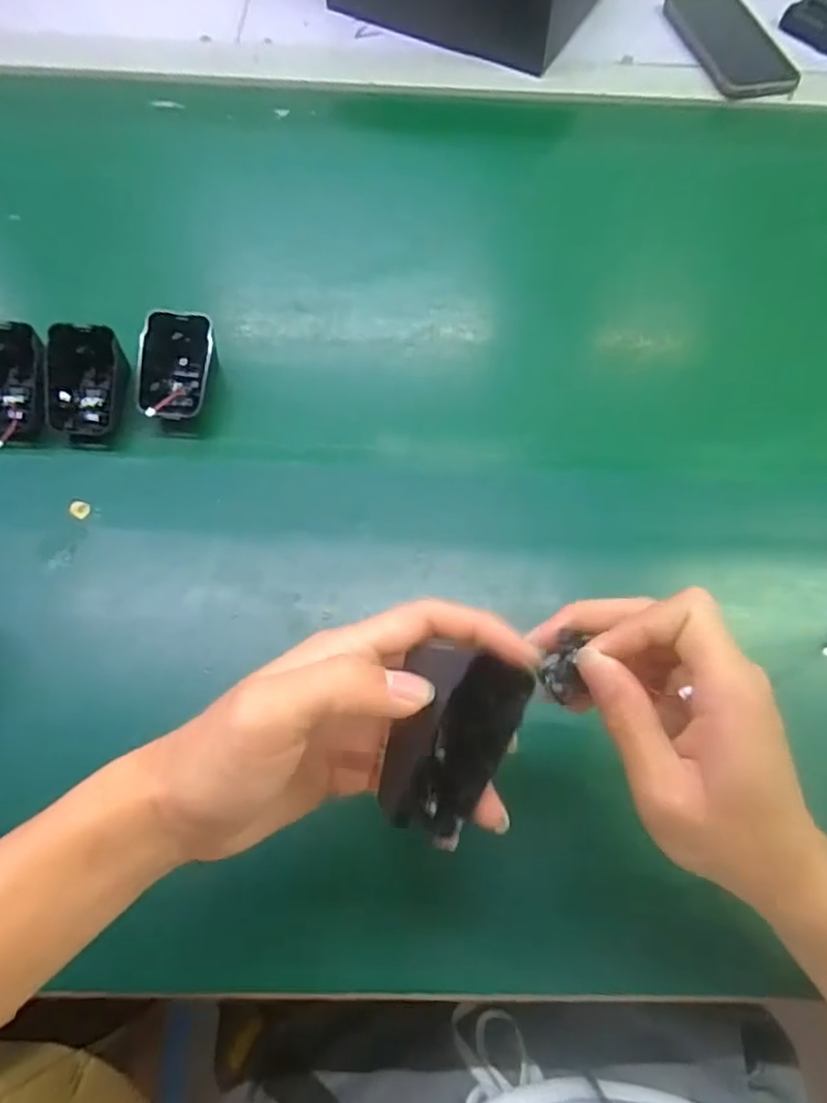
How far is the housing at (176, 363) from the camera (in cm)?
42.1
